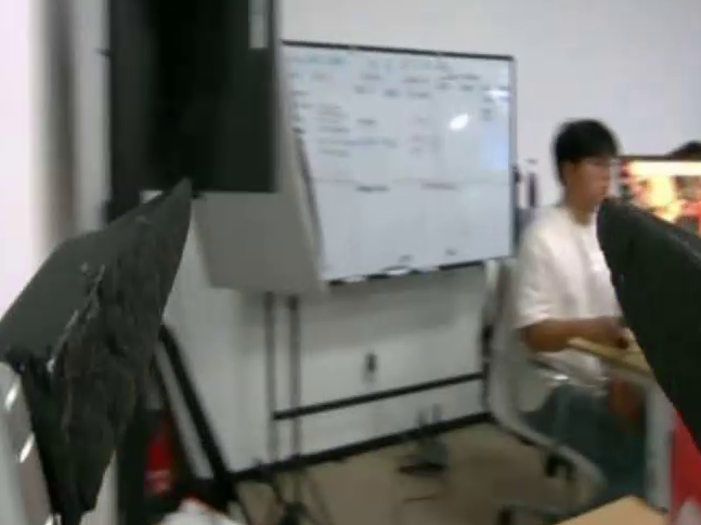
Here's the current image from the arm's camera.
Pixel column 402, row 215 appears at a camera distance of 300.2 cm.
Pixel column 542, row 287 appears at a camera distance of 205.5 cm.
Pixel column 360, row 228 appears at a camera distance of 289.4 cm.
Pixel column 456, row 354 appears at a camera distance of 349.2 cm.
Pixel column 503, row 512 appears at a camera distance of 268.9 cm.
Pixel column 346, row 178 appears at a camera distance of 282.4 cm.
